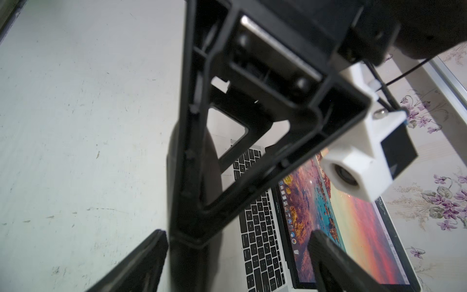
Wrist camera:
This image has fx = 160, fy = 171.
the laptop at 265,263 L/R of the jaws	right
